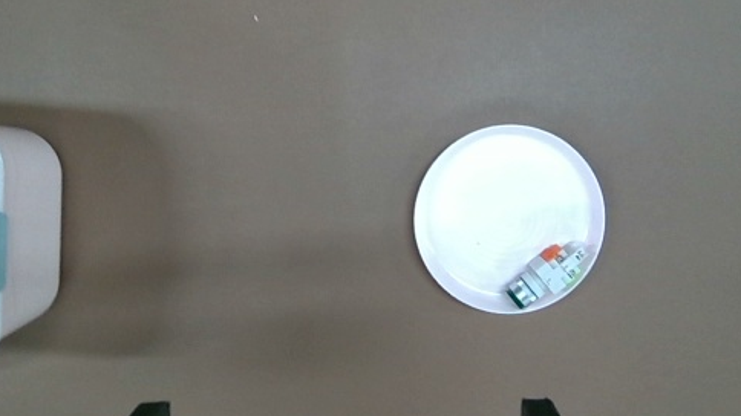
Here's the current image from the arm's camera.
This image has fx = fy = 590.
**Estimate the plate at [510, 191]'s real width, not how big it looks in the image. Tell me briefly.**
Measured across, the plate at [510, 191] comes to 18.9 centimeters.

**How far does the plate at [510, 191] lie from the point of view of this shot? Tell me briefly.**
From where the picture was taken, the plate at [510, 191] is about 59.6 centimeters away.

